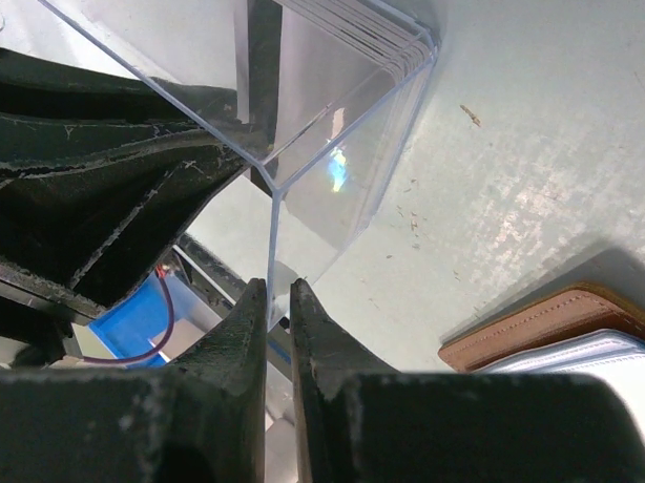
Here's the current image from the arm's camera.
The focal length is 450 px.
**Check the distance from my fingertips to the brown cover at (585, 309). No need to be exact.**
9 centimetres

